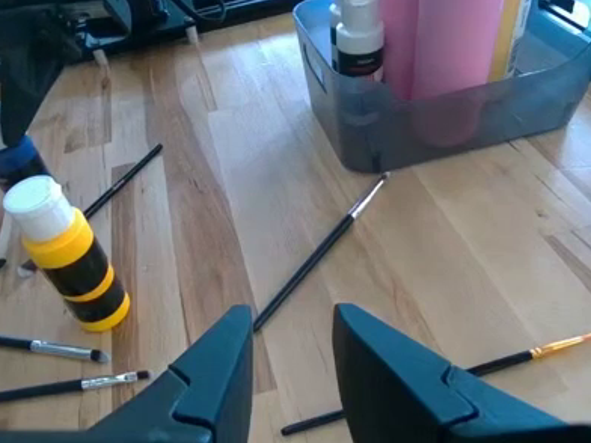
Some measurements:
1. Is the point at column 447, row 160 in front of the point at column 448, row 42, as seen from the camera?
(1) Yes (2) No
(2)
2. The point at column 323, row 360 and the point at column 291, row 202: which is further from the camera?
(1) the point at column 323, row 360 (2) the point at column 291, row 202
(2)
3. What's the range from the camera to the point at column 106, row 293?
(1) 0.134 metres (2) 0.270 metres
(2)
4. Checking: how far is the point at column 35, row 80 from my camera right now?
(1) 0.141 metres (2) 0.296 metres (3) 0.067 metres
(2)
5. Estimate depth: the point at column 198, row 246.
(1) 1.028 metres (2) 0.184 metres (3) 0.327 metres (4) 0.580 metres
(3)
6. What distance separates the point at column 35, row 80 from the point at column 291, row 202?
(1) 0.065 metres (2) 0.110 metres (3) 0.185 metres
(3)
